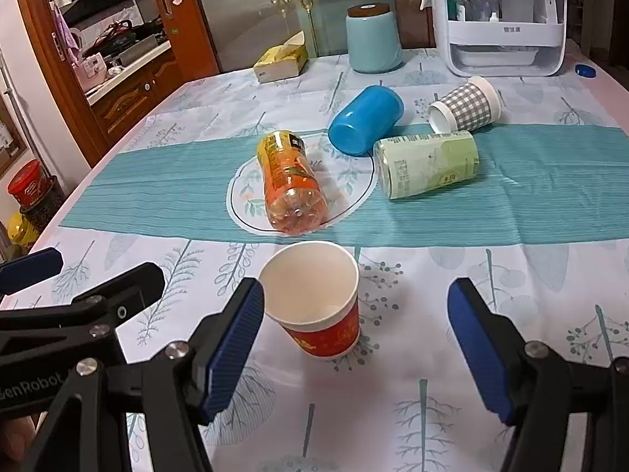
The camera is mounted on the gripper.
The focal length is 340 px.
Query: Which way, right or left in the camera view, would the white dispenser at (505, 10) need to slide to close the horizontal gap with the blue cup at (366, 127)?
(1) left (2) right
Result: 1
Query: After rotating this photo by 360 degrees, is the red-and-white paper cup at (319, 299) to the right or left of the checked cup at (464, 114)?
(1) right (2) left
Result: 2
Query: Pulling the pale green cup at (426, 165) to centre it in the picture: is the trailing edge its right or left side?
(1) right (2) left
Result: 1
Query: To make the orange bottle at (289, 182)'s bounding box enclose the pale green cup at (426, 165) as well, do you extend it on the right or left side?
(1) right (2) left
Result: 1
